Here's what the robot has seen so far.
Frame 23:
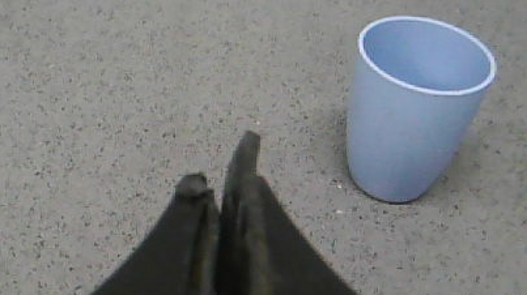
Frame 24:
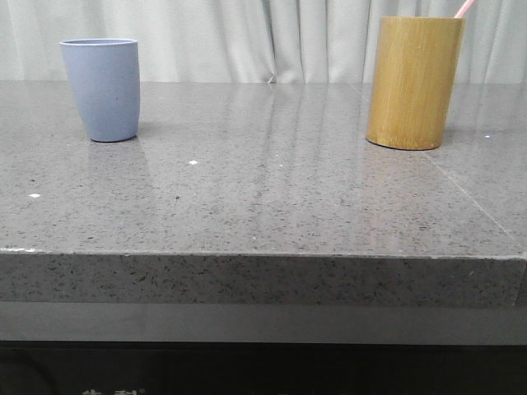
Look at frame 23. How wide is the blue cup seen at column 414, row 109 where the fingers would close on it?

About 7.1 centimeters across.

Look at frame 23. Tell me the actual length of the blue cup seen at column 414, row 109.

Maybe 11.9 centimeters.

